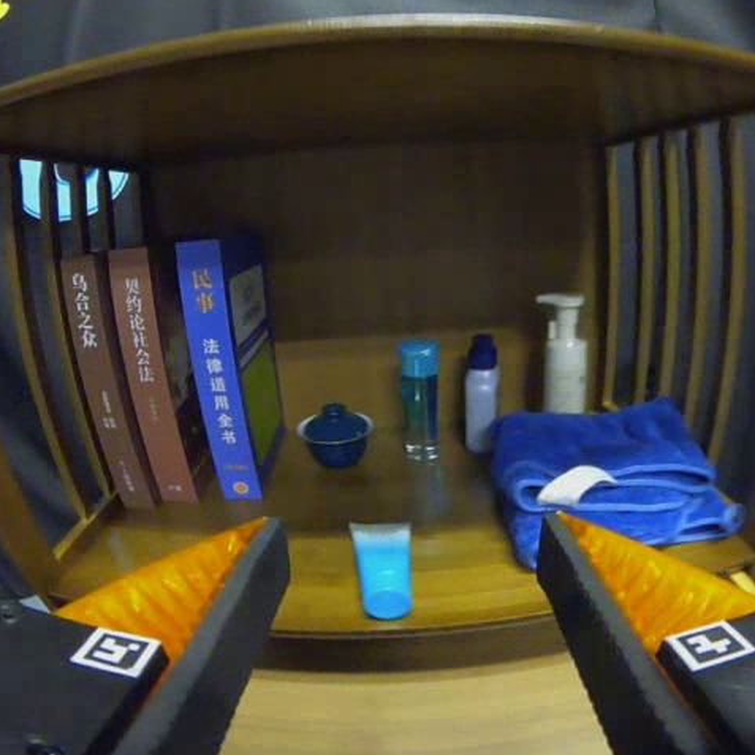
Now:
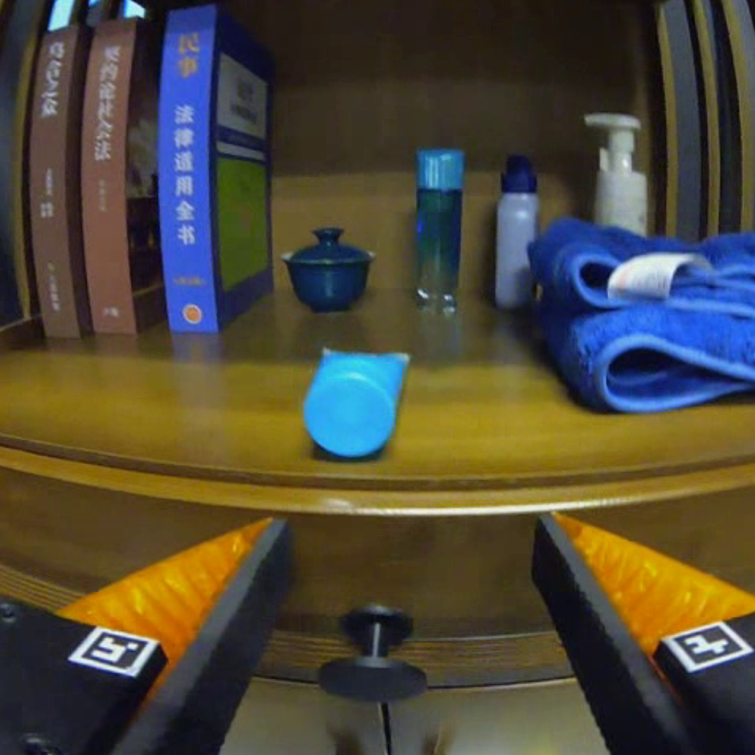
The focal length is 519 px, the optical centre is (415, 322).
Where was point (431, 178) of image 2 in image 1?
[412, 368]
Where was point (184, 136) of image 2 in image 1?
[214, 365]
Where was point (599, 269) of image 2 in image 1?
[533, 488]
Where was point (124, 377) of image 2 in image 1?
hidden
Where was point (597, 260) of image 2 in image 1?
[533, 482]
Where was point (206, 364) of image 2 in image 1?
hidden
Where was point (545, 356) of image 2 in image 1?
[502, 518]
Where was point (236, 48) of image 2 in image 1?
[236, 262]
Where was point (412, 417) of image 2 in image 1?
[419, 583]
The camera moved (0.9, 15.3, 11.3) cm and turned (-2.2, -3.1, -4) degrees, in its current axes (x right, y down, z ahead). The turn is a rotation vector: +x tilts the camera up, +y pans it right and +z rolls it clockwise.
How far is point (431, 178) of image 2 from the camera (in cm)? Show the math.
Match in image 1: (412, 368)
Lens distortion: too large to triangulate
Estimated depth ≈ 37.3 cm
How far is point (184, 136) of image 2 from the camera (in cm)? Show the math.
Match in image 1: (214, 365)
Lens distortion: too large to triangulate
Estimated depth ≈ 30.1 cm
